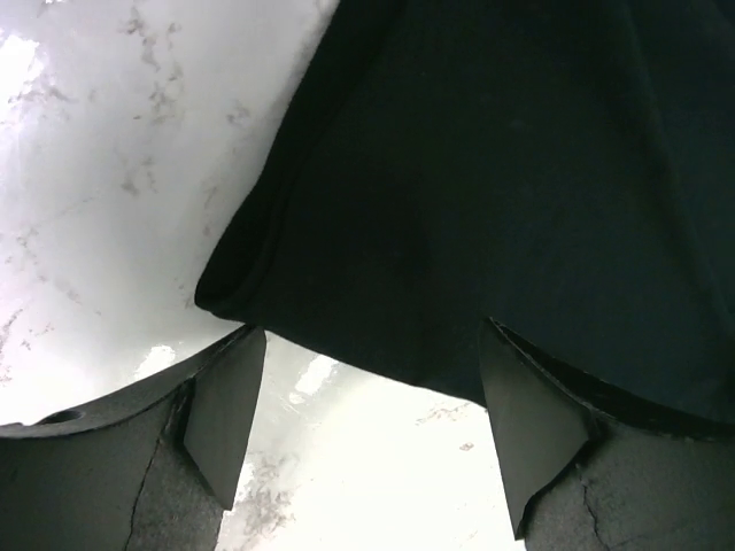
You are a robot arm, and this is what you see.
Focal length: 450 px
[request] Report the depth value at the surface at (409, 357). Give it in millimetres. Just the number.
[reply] 193
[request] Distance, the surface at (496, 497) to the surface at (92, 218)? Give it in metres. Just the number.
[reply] 0.279
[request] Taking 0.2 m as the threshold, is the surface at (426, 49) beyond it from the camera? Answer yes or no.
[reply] no
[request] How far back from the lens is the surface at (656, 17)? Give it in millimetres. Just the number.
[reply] 174
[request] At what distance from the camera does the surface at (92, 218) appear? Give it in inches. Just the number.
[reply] 4.7
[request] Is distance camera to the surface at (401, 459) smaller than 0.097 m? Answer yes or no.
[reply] no
